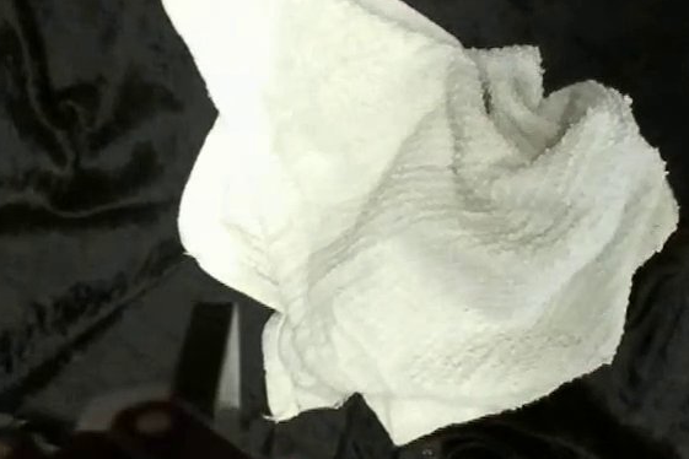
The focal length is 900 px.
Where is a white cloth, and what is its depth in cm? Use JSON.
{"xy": [431, 205], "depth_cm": 32.0}
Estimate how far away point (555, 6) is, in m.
0.36
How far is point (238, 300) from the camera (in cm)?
41.7
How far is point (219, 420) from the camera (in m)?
0.13
